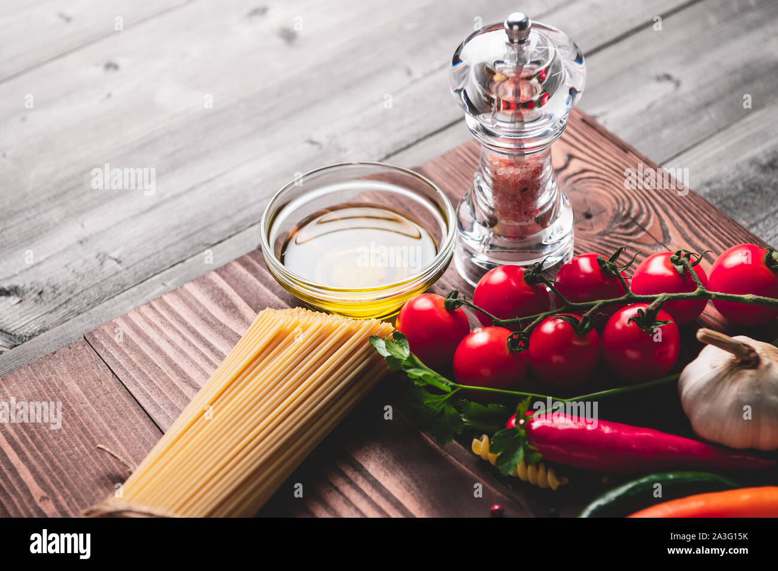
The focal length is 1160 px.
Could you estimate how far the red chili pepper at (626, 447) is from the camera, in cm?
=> About 43.4 cm.
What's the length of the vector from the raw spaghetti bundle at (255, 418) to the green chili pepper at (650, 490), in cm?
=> About 14.8 cm.
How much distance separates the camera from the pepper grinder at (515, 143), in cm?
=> About 47.3 cm.
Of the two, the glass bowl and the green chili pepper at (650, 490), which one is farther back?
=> The glass bowl.
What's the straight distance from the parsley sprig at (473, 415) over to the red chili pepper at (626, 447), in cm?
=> About 5.9 cm.
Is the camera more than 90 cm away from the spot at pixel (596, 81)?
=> No.
